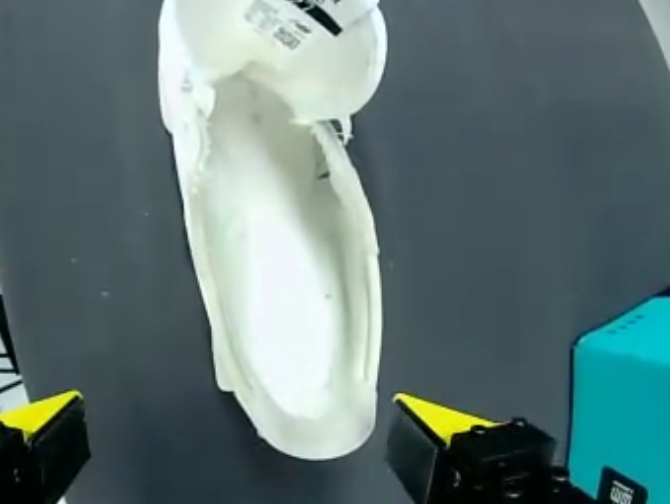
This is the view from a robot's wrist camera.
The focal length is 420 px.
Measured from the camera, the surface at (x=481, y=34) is 292 mm away.
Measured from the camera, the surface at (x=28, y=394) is 220 mm away.
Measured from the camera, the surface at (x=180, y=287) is 242 mm away.
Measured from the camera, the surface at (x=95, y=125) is 234 mm away.
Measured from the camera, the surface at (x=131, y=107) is 239 mm away.
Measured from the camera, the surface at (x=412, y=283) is 271 mm away.
